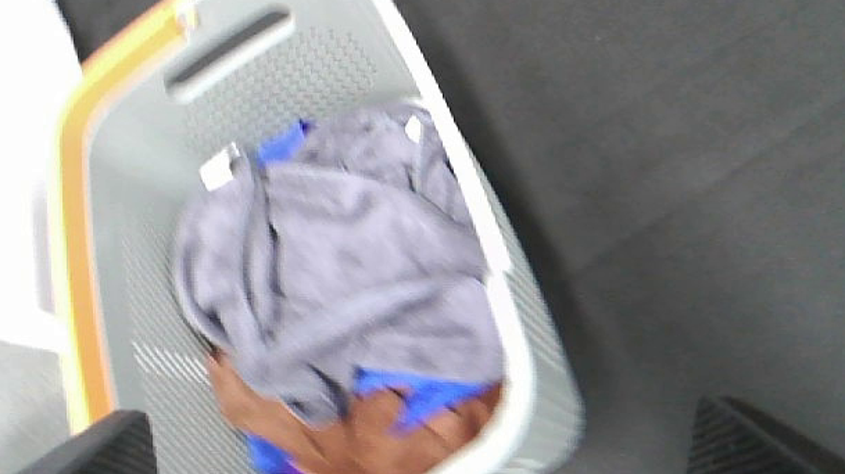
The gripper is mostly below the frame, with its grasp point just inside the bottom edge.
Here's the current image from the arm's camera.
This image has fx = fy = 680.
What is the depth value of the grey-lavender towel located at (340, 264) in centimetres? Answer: 52.4 cm
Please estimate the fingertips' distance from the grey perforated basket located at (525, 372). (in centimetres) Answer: 18.2 cm
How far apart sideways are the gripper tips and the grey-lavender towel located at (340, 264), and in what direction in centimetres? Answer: left: 5.4 cm
